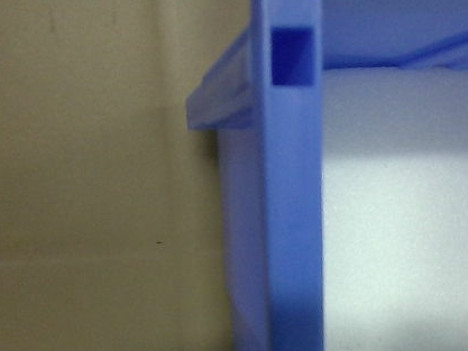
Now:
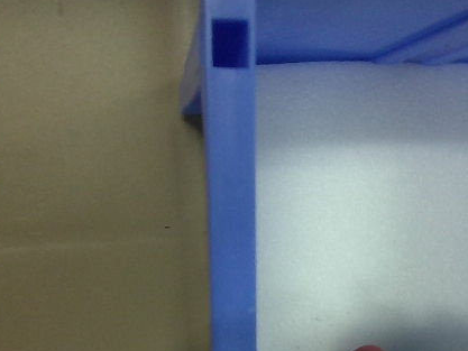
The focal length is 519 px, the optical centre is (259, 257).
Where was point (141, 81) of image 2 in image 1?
[135, 98]
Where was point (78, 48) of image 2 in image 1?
[70, 65]
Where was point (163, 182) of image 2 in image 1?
[156, 199]
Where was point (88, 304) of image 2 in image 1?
[80, 319]
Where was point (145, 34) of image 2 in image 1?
[138, 50]
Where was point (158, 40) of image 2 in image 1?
[152, 57]
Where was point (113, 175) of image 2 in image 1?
[106, 192]
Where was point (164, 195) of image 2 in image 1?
[157, 212]
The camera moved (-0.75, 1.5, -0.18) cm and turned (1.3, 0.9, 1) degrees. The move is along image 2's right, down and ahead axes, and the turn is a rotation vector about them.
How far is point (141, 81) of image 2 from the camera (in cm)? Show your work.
In image 1: (135, 98)
Lens distortion: small
Without the rotation = (135, 98) rotated by (-1.3, -0.9, -1) degrees = (125, 112)
Parallax in y = 112 - 81 = 31 px
Pixels from centre = 112 - 257 = -145 px
Depth = (focal length * move down - pixels from centre * move ahead) / parallax = (519 * 1.5 - (-145) * (-0.18)) / 31 = (778.5 - 26.1) / 31 = 752.4 / 31 = 24.3 cm
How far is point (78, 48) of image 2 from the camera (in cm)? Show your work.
In image 1: (70, 65)
Lens distortion: small
Without the rotation = (70, 65) rotated by (-1.3, -0.9, -1) degrees = (59, 81)
Parallax in y = 81 - 48 = 33 px
Pixels from centre = 81 - 257 = -176 px
Depth = (focal length * move down - pixels from centre * move ahead) / parallax = (519 * 1.5 - (-176) * (-0.18)) / 33 = (778.5 - 31.68) / 33 = 746.82 / 33 = 22.6 cm
